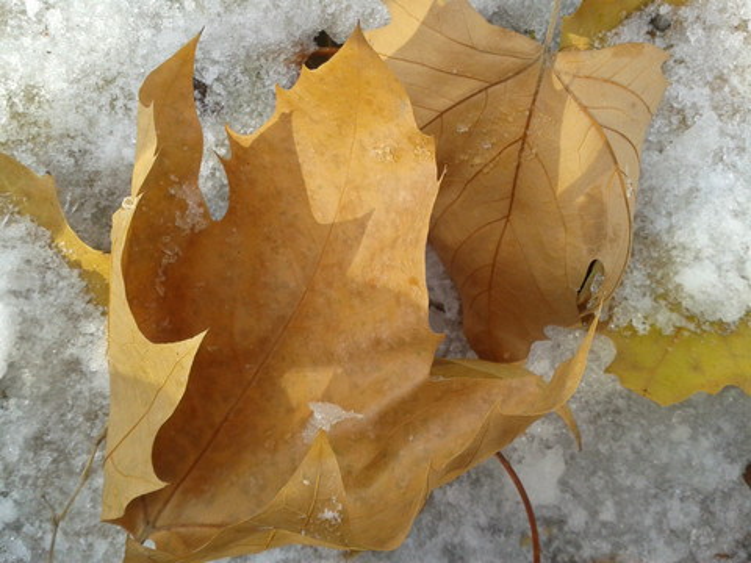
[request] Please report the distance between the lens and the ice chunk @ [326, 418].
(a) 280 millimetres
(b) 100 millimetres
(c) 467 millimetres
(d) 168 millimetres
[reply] (a)
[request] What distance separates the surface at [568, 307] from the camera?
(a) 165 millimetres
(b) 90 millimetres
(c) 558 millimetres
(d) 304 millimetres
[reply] (d)
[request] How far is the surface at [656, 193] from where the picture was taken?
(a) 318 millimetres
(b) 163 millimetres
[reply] (a)
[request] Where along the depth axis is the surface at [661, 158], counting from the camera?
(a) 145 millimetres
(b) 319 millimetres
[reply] (b)
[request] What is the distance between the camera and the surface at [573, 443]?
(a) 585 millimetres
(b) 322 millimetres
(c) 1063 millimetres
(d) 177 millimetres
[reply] (b)
